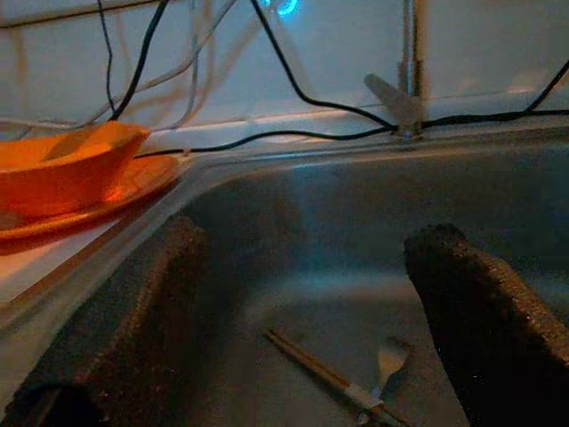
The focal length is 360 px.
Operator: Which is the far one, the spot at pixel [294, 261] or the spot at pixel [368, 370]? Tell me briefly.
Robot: The spot at pixel [294, 261].
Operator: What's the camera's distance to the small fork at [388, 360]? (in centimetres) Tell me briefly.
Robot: Around 35.3 cm.
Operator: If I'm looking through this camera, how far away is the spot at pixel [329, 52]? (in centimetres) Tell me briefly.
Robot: 45.6 cm.
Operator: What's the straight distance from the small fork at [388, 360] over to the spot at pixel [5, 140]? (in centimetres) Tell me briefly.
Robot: Looks like 64.2 cm.
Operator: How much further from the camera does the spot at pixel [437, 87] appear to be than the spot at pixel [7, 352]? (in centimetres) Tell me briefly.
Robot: Looks like 29.5 cm.
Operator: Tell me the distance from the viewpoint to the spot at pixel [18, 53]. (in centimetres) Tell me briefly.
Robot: Roughly 50.9 cm from the viewpoint.
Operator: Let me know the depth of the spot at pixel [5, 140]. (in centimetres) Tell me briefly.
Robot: Somewhere near 56.4 cm.
